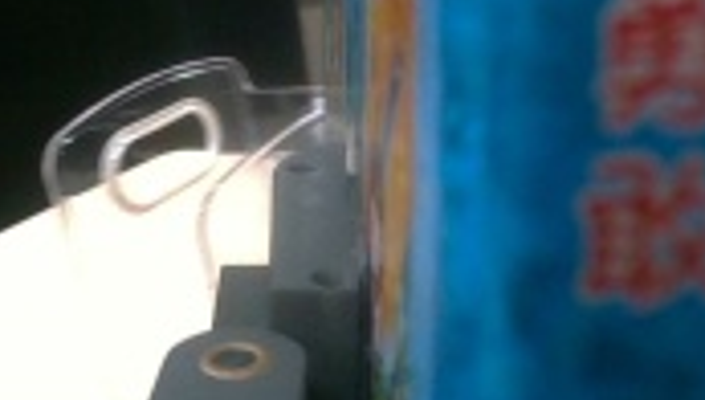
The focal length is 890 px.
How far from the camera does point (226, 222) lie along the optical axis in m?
0.352

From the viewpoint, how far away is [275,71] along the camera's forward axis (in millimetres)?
1752

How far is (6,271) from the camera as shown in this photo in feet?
2.038

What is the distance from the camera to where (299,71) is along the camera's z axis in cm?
177.3

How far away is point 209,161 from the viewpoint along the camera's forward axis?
0.449 metres

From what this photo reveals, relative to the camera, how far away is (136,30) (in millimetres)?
1732

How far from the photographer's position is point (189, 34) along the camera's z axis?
166.9 centimetres
